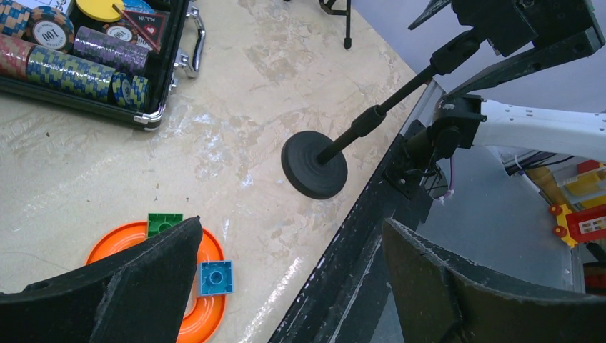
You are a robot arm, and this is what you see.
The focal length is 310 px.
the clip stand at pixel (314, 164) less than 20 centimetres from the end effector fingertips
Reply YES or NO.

NO.

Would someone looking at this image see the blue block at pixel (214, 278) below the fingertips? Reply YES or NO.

YES.

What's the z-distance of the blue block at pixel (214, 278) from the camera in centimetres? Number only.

30.3

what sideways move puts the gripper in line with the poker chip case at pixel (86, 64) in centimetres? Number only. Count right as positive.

-21.7

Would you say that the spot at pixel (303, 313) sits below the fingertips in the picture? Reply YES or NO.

YES.

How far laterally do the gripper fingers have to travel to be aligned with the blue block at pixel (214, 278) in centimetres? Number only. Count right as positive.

-8.4

